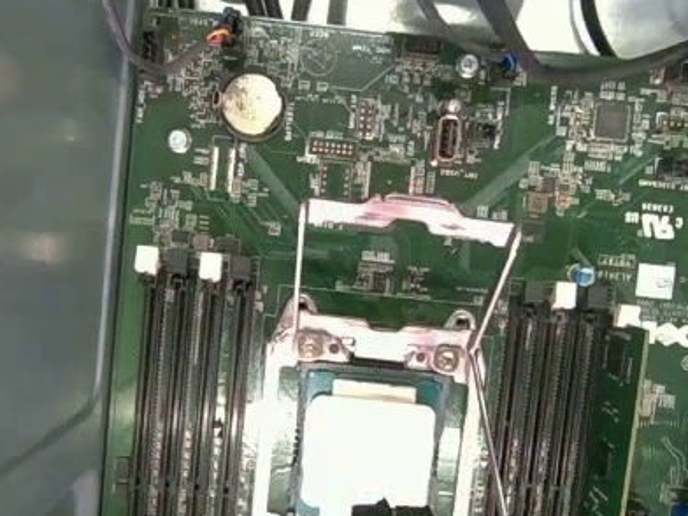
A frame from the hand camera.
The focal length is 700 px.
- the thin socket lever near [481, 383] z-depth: 0.234 m
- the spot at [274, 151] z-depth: 0.239 m
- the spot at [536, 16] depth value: 0.251 m
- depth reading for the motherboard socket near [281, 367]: 0.241 m
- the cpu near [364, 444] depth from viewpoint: 0.236 m
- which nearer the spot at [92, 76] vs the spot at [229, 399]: the spot at [92, 76]
